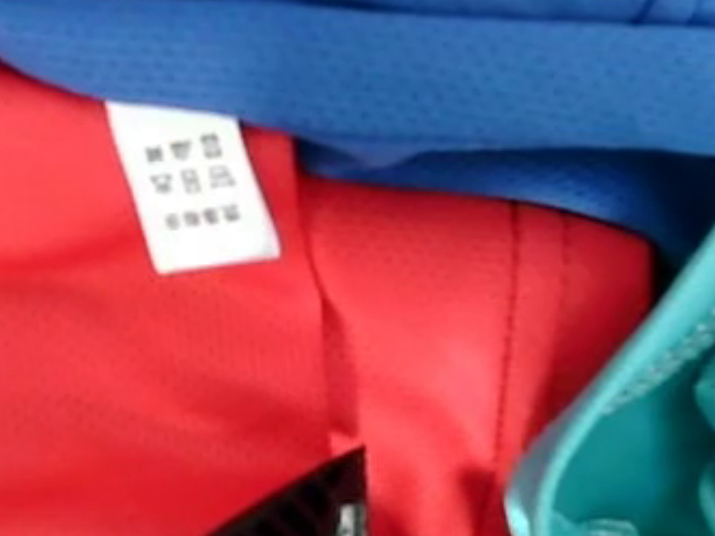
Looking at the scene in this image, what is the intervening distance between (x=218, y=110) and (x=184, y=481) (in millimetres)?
48

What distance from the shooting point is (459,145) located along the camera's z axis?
0.315 ft

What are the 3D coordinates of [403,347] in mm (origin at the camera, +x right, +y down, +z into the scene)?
(5, 9, 115)

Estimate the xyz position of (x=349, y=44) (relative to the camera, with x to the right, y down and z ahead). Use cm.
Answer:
(-0.1, -2.1, 9.2)

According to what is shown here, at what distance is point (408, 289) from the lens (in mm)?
113

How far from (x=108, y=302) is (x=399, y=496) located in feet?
0.14

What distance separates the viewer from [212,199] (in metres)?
0.10

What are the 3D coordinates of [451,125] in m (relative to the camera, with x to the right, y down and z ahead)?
(0.009, -0.014, 0.094)

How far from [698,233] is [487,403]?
0.106ft

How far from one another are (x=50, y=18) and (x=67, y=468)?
53 millimetres

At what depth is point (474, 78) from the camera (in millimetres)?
93

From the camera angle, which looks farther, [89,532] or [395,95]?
[89,532]

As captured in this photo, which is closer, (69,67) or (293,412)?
(69,67)

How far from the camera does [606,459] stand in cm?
11.5

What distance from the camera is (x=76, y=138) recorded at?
0.10m

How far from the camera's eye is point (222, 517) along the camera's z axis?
119mm

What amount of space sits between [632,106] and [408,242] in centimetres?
3.1

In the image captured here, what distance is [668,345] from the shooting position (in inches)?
4.27

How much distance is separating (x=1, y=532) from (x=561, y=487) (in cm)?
6.8

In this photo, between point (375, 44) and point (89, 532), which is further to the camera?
point (89, 532)

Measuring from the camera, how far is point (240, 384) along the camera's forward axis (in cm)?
11.7
